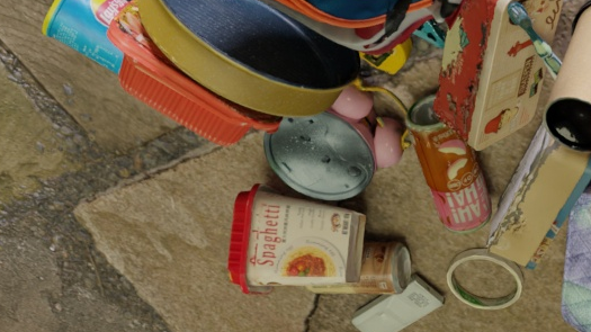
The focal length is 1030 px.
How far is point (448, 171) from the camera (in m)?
1.01
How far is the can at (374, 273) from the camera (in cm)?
116.6
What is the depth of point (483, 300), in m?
1.16
